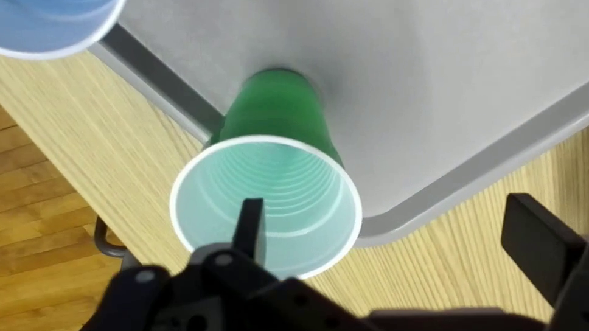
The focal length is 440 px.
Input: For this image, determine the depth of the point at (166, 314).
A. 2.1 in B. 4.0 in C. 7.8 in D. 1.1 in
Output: B
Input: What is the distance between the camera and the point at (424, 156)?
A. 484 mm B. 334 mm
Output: B
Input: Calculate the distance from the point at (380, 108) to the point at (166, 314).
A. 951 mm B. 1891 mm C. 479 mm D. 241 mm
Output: D
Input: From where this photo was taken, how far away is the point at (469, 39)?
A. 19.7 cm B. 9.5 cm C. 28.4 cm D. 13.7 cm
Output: C
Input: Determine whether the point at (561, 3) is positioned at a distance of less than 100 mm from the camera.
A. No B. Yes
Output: A
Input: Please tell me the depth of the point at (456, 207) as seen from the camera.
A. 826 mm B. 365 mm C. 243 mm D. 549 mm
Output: B
